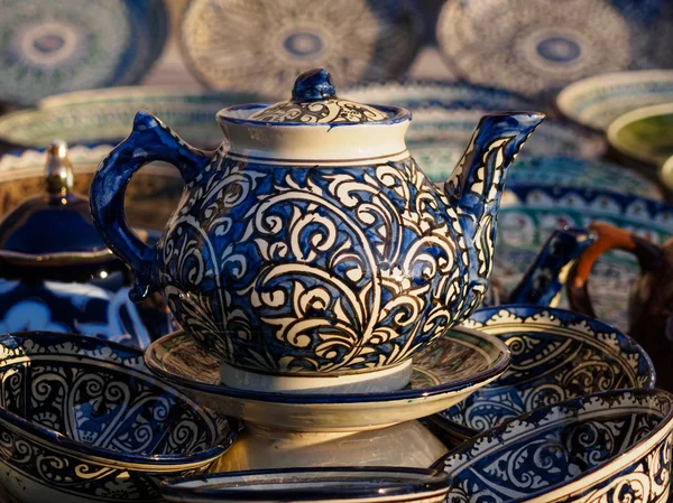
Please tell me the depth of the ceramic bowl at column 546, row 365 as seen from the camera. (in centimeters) Approx. 103.0 centimeters.
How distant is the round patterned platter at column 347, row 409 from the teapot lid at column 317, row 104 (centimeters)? Approx. 15.1 centimeters.
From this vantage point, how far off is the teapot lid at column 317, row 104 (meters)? Approx. 0.871 meters.
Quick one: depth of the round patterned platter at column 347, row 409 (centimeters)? Approx. 84.4 centimeters.
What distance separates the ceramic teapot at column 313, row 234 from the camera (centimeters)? Approx. 83.9 centimeters.
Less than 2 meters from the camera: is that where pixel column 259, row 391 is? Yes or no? Yes.
